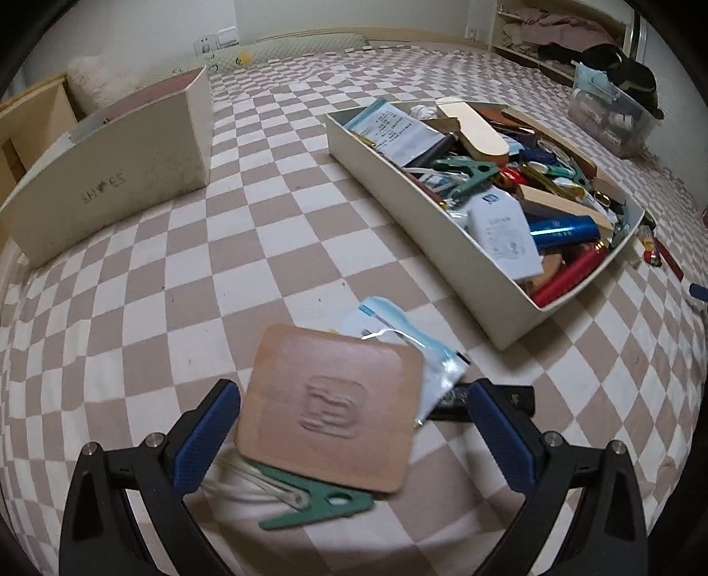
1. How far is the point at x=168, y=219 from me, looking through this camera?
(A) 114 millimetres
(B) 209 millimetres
B
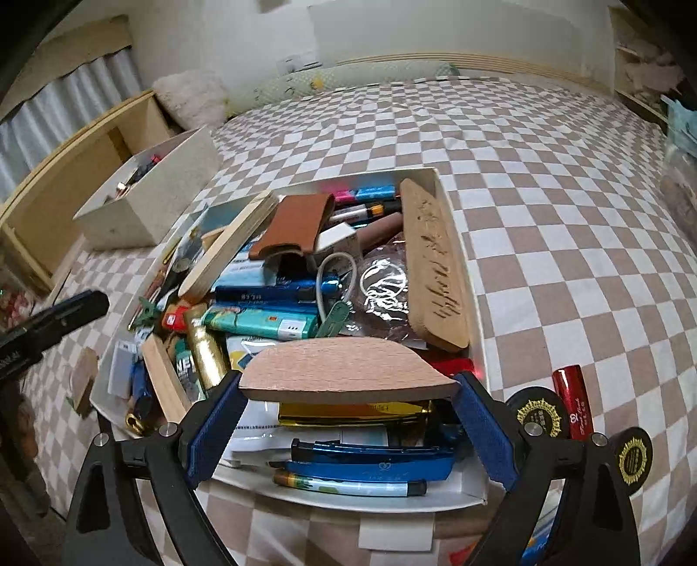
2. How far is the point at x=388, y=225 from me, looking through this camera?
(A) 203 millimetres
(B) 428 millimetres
A
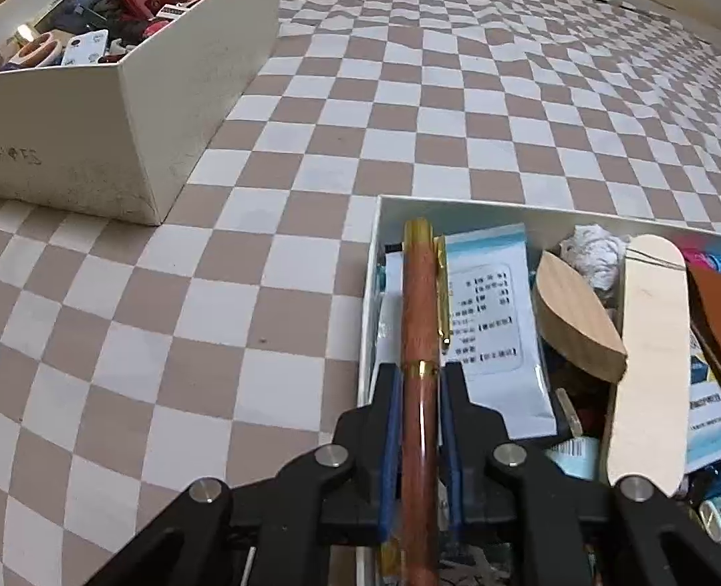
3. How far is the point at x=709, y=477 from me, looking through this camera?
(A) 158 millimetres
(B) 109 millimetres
B
